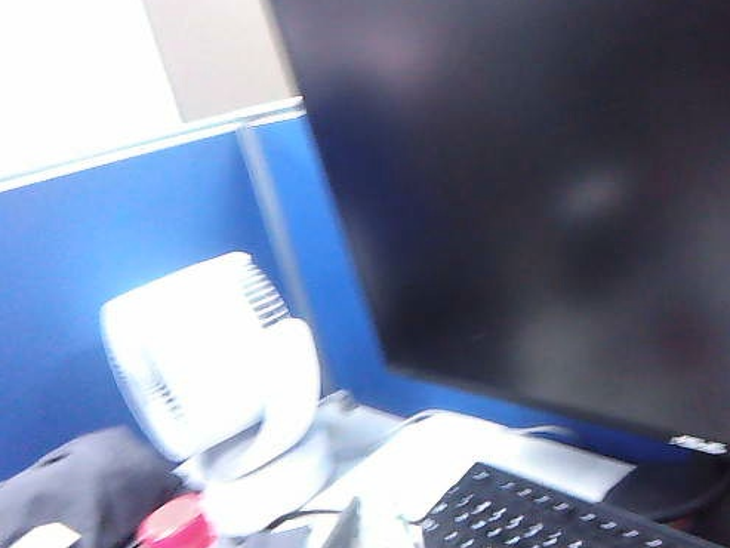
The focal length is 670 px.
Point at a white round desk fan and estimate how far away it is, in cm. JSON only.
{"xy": [215, 368], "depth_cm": 69.7}
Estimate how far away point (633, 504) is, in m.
0.571
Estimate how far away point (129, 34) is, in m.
1.791
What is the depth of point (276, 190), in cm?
96.9
